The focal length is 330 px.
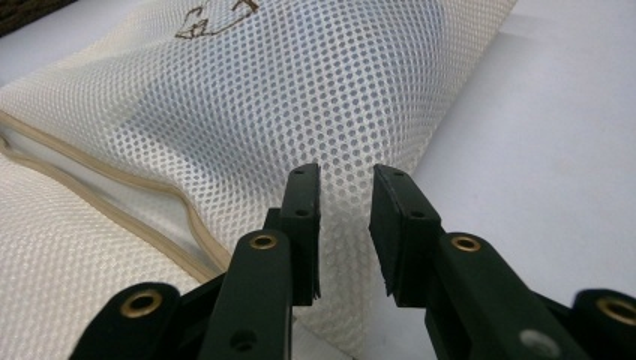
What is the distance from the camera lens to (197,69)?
0.155 m

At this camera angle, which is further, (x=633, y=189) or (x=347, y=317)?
(x=633, y=189)

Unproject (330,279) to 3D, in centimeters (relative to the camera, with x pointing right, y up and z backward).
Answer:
(0.4, -3.4, -10.9)

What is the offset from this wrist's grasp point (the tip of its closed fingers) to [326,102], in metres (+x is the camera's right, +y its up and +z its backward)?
(-0.005, 0.036, -0.012)

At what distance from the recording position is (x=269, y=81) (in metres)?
0.136

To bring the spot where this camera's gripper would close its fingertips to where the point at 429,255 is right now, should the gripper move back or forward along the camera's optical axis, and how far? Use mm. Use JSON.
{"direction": "back", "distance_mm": 38}

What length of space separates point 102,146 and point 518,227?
219mm

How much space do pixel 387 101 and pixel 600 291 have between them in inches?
3.31

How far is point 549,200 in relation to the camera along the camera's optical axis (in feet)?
0.553

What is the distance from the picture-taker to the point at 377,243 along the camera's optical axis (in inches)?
3.65

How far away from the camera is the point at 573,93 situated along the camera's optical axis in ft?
0.712

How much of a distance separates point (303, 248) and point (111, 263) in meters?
0.122

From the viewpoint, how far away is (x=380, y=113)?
0.120 metres

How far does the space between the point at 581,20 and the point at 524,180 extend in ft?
0.644

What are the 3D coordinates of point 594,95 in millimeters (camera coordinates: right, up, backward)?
(184, 56, -215)

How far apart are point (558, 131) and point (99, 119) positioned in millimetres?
265

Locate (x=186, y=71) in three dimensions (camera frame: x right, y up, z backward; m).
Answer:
(-0.063, 0.052, -0.156)

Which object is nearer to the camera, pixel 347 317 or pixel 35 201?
pixel 347 317

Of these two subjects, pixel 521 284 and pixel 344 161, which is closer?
pixel 521 284

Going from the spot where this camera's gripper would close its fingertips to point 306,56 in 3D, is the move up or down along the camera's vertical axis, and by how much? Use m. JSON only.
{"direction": "up", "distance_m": 0.057}

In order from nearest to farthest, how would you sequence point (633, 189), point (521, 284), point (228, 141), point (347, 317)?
point (521, 284) → point (347, 317) → point (228, 141) → point (633, 189)

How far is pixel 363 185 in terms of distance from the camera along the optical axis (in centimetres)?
11.3

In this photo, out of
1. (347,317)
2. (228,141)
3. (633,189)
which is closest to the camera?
(347,317)

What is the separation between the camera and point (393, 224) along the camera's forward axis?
7.9cm

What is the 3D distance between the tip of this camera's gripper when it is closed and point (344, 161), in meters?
0.014

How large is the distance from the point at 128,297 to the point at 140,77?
0.144 metres

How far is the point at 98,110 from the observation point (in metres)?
0.175
